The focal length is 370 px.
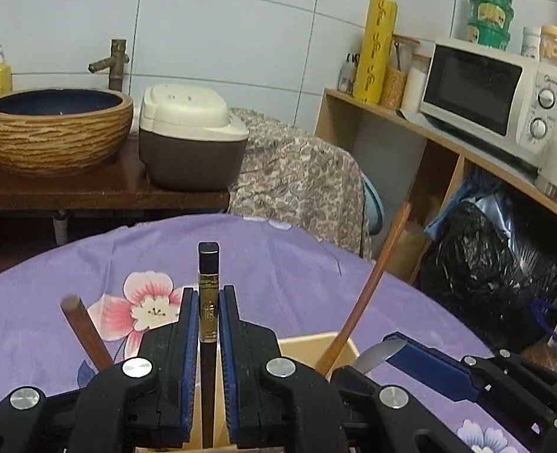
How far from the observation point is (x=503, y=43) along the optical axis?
80.1cm

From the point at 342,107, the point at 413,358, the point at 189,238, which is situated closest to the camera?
the point at 413,358

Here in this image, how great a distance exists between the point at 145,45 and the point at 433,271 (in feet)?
3.312

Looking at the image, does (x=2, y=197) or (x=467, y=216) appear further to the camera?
(x=467, y=216)

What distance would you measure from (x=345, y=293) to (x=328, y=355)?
303 millimetres

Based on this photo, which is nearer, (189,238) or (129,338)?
(129,338)

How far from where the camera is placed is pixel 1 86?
0.746 metres

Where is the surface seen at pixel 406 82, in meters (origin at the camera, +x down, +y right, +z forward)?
(-0.450, 0.431, 1.070)

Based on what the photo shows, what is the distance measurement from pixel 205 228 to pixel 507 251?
628 mm

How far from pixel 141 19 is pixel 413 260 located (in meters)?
1.101

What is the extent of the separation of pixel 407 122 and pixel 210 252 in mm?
963

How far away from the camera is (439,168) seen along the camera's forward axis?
1.083 meters

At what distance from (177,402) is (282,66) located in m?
1.244

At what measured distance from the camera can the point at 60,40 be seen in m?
0.814

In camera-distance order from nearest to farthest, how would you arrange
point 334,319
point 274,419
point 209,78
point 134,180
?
point 274,419 → point 334,319 → point 134,180 → point 209,78

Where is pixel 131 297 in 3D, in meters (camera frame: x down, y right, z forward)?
(0.091, -0.181, 0.424)

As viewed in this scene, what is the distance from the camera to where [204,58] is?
41.02 inches

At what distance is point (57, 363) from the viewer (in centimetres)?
30.5

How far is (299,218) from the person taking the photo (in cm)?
83.6

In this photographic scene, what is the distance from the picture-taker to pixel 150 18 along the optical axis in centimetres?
90.6

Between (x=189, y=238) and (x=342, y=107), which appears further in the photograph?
(x=342, y=107)

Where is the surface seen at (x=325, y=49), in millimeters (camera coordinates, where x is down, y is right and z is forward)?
(-626, 190, 1199)

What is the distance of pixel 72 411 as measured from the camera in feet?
0.205
